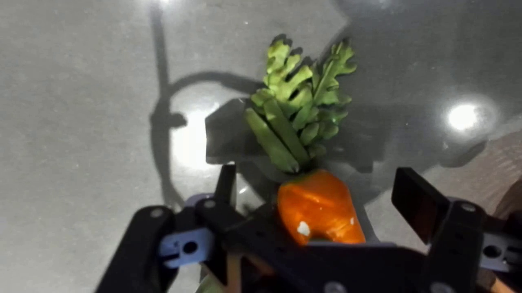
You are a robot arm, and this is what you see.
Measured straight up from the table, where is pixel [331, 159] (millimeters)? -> approx. 0 mm
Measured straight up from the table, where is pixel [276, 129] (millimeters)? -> approx. 17 mm
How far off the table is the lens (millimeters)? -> approx. 172 mm
